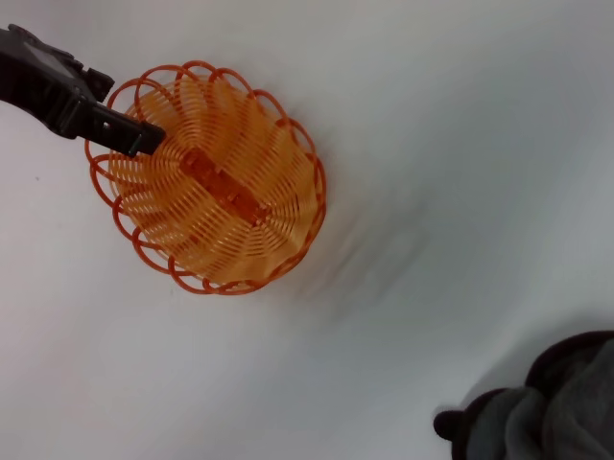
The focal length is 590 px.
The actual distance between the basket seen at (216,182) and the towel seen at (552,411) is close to 21 centimetres.
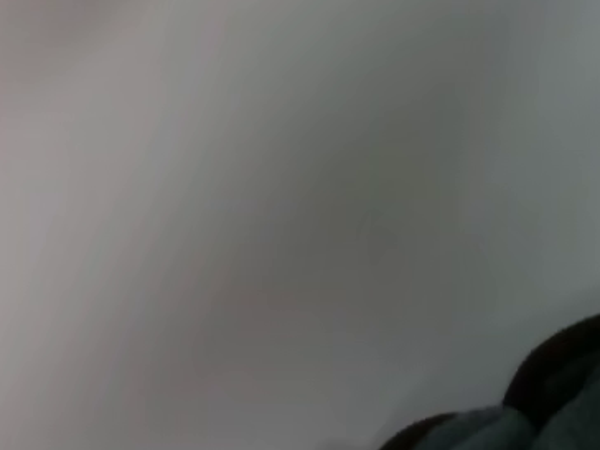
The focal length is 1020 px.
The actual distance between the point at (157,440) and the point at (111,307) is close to 4 centimetres.
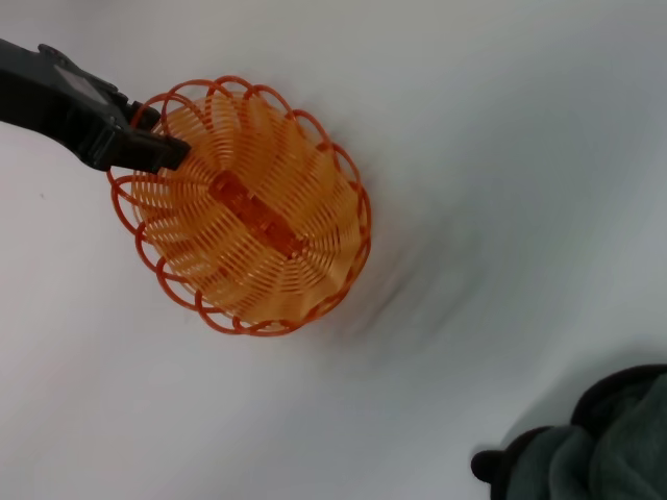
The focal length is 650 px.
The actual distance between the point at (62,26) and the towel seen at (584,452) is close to 37 centimetres.
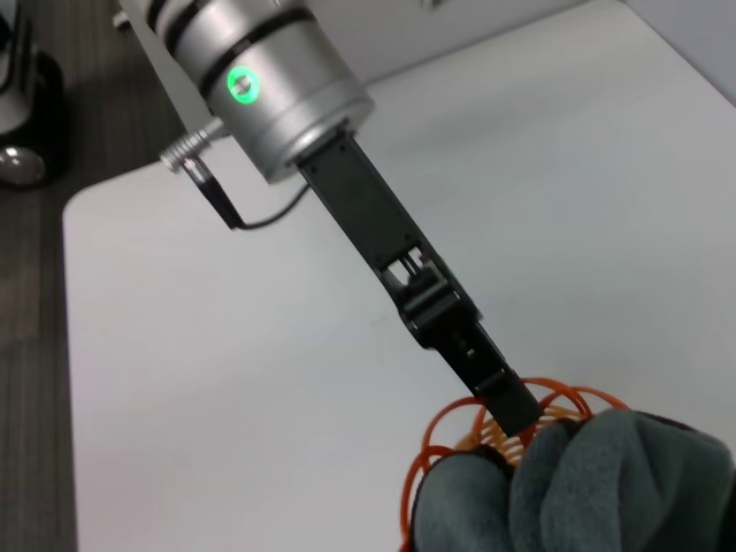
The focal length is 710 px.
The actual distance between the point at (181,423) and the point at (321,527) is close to 12 centimetres.
